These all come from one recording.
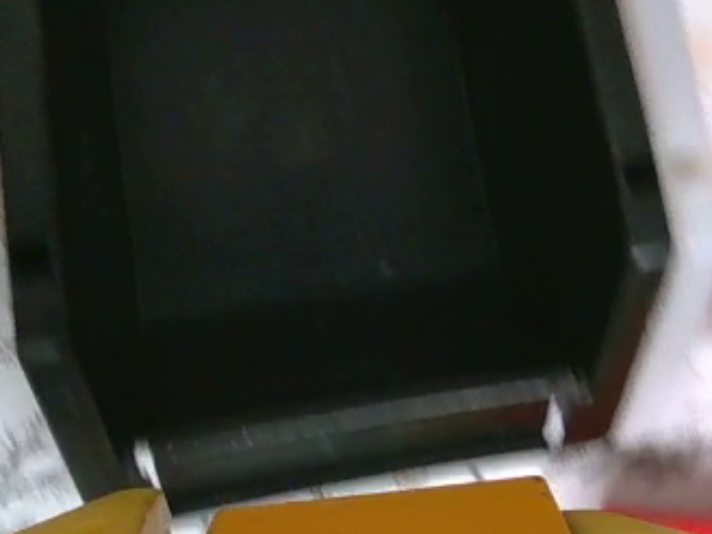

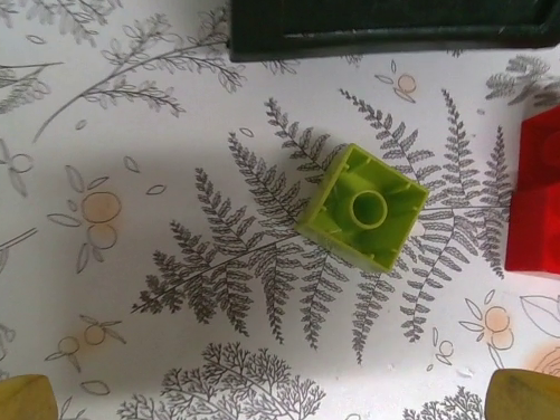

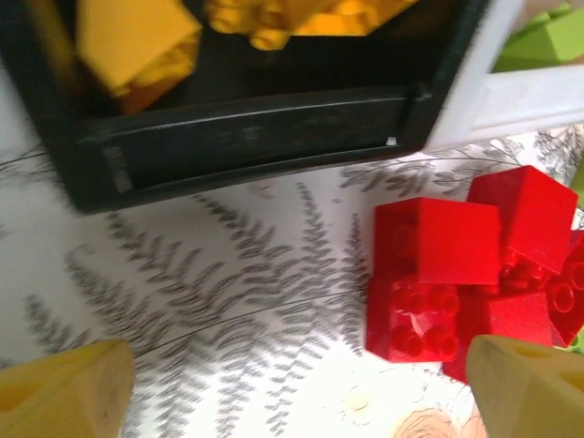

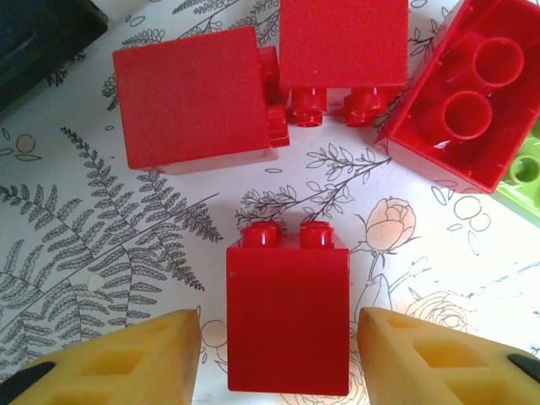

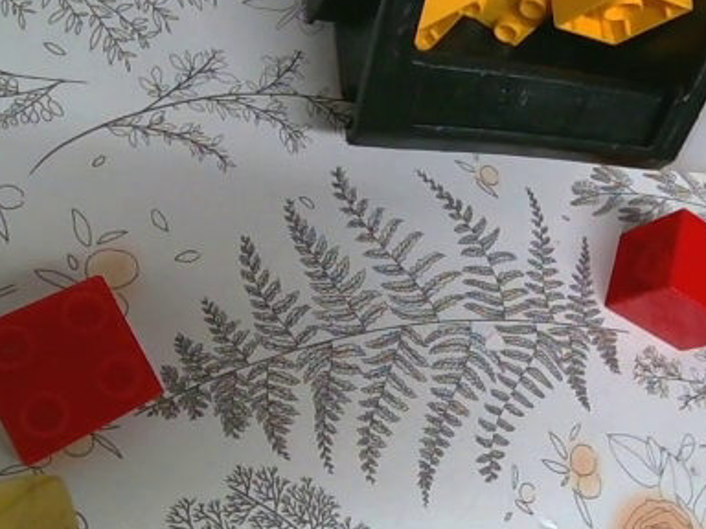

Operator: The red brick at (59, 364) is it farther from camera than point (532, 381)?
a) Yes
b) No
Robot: b
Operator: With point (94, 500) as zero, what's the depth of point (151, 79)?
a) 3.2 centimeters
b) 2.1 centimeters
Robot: a
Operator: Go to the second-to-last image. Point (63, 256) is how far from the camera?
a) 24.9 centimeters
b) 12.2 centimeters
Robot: b
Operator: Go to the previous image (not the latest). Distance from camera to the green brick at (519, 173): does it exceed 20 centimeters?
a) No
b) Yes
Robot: a
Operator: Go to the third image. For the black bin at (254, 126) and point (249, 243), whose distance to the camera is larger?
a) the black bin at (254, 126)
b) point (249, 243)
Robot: b
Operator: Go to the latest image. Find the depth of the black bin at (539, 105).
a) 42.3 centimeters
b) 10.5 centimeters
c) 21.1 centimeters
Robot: c
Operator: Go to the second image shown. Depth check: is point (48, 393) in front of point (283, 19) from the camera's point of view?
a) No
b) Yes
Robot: b
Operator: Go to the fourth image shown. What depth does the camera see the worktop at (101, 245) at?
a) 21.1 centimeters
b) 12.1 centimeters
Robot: b
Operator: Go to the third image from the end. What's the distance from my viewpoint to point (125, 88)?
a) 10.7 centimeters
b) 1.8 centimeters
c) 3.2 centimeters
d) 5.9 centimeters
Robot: a
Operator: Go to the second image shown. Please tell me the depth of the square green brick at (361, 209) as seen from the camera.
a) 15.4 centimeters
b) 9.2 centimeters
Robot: a
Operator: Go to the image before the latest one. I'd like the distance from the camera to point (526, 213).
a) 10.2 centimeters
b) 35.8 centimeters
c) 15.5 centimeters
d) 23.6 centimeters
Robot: a
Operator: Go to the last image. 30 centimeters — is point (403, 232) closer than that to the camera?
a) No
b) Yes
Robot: b
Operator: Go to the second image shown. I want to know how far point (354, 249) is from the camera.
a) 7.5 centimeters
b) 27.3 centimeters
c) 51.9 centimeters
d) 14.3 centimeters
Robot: d
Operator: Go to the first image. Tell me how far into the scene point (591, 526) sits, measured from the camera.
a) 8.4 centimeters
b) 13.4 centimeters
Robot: a
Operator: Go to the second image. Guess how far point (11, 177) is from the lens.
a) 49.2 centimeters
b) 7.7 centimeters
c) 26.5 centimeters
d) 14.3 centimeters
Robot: d
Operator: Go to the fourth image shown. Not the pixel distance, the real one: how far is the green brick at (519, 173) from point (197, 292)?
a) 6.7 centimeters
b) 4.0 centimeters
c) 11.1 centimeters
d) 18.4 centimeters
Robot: c
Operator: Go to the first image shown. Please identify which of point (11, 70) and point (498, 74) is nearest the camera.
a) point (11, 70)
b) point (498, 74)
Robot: a
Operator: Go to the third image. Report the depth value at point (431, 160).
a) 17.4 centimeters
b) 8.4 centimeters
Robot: a
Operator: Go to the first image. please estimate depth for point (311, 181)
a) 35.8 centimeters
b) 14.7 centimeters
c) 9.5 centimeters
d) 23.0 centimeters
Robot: d
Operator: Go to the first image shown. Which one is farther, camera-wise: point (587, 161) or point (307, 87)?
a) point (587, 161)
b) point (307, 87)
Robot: b
